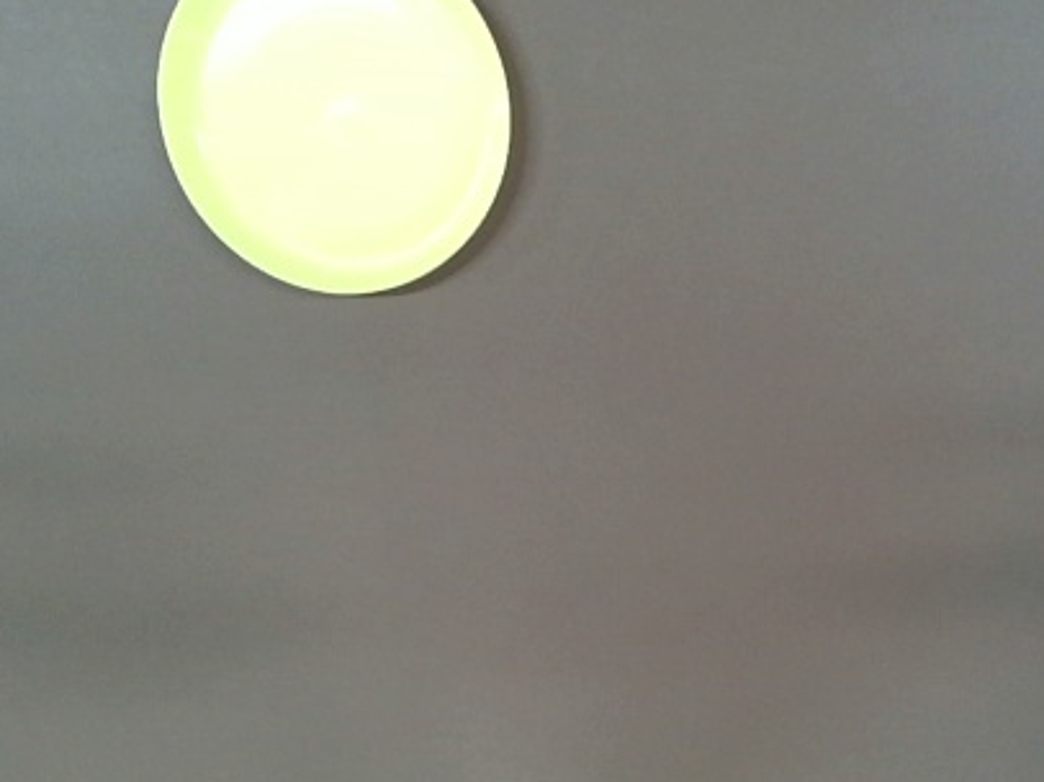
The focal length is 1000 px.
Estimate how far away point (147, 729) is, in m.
0.658
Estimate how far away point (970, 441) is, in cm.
58.4
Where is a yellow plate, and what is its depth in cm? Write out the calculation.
Position in the image: (330, 73)
Edge pixels: (158, 105), (507, 105)
Size in the image = 507 - 158 = 349 px
Actual size ~ 18.4 cm
Depth = focal length * actual size / size in the image = 1000 * 18.4 / 349 = 52.7 cm
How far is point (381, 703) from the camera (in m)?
0.649
